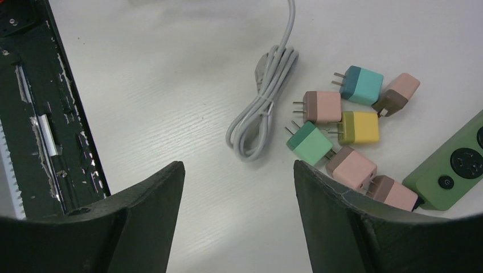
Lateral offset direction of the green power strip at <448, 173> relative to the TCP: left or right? The green power strip at <448, 173> is positioned to the gripper's right.
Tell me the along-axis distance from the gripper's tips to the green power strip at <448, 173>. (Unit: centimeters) The fingertips would come level with the green power strip at <448, 173> after a forward move of 6.7 centimeters.
